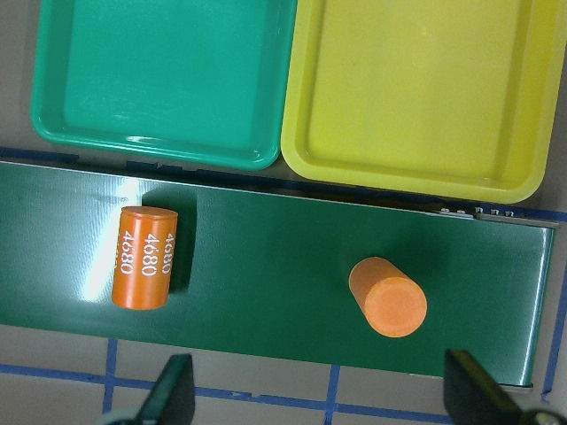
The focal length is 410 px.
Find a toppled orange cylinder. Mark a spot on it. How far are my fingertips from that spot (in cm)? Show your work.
Where the fingertips would meet: at (316, 363), depth ≈ 16.0 cm
Toppled orange cylinder: at (392, 301), depth ≈ 30.5 cm
Ahead = object depth - fingertip depth = 30.5 - 16.0 = 14.5 cm
Right of the fingertips ≈ 6.7 cm
Down from the fingertips ≈ 0.8 cm
Distance = √(ahead² + right² + down²) = √(14.5² + 6.7² + 0.8²) = 16.0 cm
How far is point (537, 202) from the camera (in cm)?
43.6
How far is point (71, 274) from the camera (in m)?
0.38
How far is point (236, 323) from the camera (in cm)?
38.3
